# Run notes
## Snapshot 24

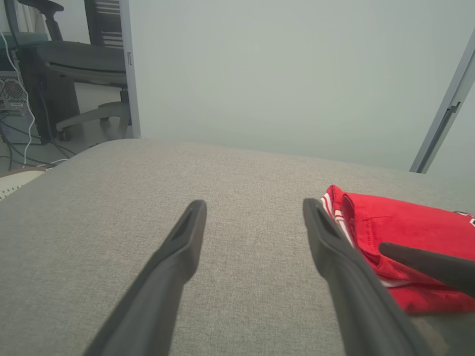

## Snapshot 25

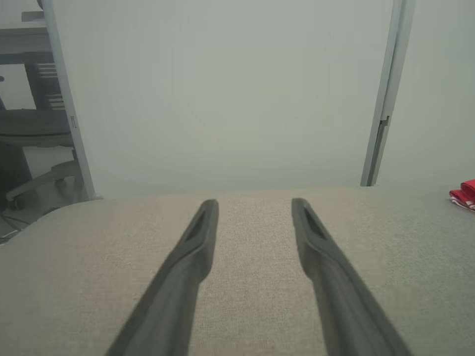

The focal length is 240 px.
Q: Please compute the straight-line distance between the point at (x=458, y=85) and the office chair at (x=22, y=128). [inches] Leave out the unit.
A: 63.4
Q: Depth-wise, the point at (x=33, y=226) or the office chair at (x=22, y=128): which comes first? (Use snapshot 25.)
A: point at (x=33, y=226)
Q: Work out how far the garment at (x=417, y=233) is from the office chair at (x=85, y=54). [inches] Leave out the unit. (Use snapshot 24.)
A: 48.7
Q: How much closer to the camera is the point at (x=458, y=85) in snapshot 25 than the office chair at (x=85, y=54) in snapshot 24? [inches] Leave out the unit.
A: 9.8
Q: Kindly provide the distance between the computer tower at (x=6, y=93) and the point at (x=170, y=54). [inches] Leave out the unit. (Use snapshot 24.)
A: 29.6
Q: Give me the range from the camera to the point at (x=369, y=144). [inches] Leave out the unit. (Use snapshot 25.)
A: 32.6
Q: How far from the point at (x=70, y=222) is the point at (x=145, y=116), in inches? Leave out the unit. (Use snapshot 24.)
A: 22.9
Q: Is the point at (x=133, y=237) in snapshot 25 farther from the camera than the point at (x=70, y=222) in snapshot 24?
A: Yes
